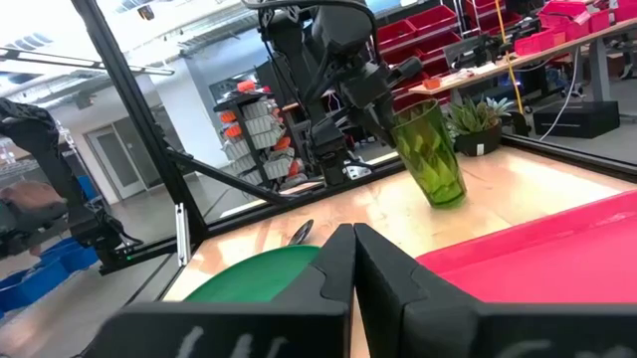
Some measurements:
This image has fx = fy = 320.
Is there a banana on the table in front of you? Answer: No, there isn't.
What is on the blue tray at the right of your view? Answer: That tray is pinkish-red, not blue, and looks empty.
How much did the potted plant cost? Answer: I can't tell what the plant cost from the photo.
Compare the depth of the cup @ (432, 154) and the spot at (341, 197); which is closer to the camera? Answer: Going with the cup @ (432, 154).
